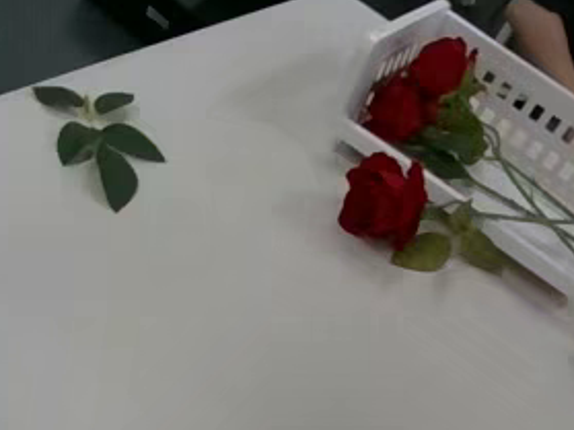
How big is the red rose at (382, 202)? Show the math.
Real size: about 7.5 cm
Endpoints: (371, 237), (396, 161)
Size in the image = sqrt((396 - 371)^2 + (237 - 161)^2) = 80 px
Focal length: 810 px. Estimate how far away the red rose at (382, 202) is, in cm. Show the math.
Depth = focal length * real size / size in the image = 810 * 7.5 / 80 = 75.9 cm
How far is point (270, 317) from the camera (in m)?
0.647
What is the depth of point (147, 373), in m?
0.554
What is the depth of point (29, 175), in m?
0.636
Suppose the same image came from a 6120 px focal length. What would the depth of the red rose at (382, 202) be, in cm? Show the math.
Depth = focal length * real size / size in the image = 6120 * 7.5 / 80 = 573.8 cm
